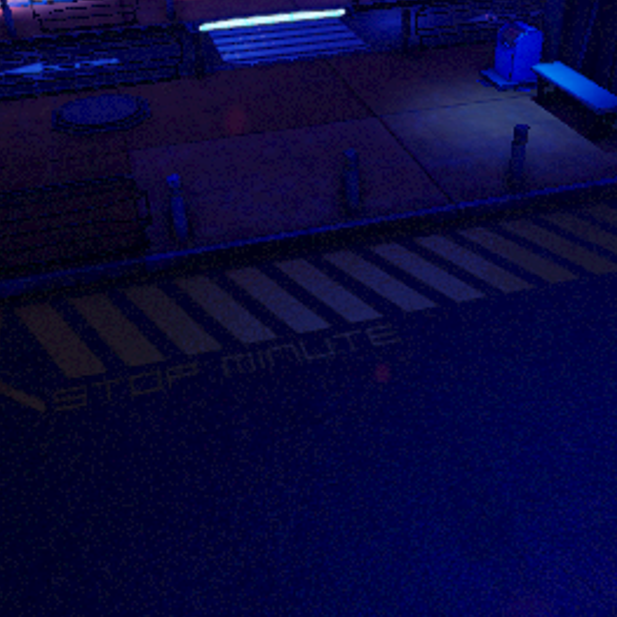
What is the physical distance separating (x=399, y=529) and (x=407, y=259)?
4784 millimetres

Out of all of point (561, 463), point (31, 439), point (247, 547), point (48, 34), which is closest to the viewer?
point (247, 547)

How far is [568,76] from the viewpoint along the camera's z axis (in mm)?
14508

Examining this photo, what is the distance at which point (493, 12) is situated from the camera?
21.3 meters

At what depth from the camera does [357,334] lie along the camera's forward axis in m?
9.86

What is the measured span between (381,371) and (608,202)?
5735 millimetres

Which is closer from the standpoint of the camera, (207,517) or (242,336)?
(207,517)

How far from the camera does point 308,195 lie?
492 inches

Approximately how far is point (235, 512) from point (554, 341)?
4.62 m

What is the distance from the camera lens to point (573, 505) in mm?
7593

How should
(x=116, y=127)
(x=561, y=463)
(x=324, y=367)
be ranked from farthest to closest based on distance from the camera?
(x=116, y=127)
(x=324, y=367)
(x=561, y=463)

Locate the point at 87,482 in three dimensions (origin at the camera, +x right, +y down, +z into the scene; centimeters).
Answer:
(-232, 180, 807)

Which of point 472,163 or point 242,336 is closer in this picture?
point 242,336

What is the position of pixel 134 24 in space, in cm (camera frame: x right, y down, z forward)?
(-489, -807, 2086)

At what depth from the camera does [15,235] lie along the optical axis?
35.0 feet

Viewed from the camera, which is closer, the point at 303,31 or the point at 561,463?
the point at 561,463

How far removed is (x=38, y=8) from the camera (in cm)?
2259

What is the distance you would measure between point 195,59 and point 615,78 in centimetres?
906

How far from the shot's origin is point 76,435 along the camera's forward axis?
8.62m

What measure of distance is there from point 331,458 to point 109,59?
1456 centimetres

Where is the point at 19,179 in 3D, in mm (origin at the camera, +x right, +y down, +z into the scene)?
(-5136, -2336, 13352)

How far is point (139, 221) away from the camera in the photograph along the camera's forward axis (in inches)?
473

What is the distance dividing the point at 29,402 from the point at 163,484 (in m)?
2.21
